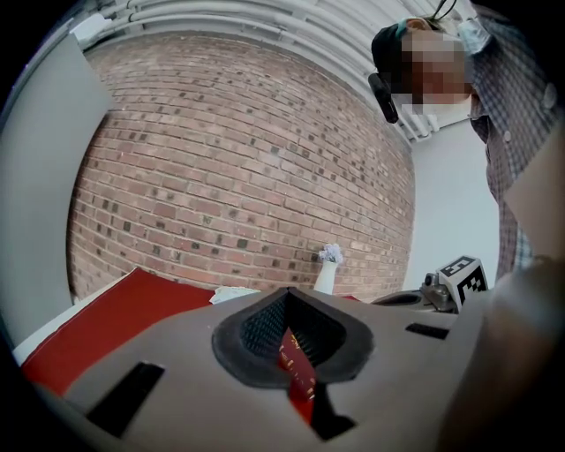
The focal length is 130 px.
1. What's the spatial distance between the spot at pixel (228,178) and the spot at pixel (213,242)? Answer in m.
In the real scene, the spot at pixel (228,178) and the spot at pixel (213,242) are separated by 0.277 m, point to point.
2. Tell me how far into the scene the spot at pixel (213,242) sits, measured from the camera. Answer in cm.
In camera coordinates, the spot at pixel (213,242) has a depth of 51.3 cm.
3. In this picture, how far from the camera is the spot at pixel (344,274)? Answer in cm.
The spot at pixel (344,274) appears at a camera distance of 76.8 cm.
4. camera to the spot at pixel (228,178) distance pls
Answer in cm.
Looking through the camera, the spot at pixel (228,178) is about 53.1 cm away.
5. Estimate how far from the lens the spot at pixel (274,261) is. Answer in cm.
From the lens, the spot at pixel (274,261) is about 60.7 cm away.
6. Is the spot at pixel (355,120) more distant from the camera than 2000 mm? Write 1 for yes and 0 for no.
0
